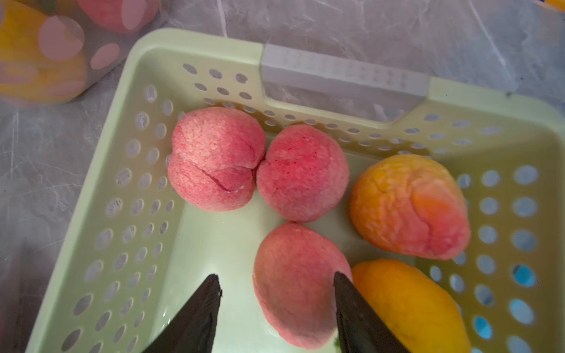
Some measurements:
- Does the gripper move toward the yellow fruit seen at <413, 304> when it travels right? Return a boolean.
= True
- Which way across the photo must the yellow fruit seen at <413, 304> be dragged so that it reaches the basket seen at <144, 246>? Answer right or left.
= left
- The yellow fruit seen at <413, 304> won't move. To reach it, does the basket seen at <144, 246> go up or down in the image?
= down
